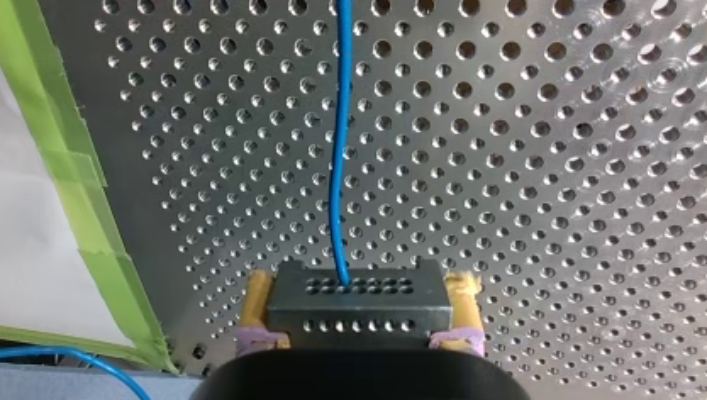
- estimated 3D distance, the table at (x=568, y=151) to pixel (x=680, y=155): 5.3 cm
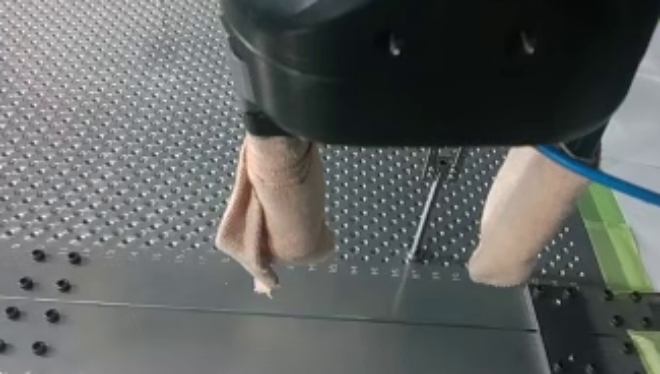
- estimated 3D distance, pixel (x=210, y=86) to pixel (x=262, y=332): 35.3 cm
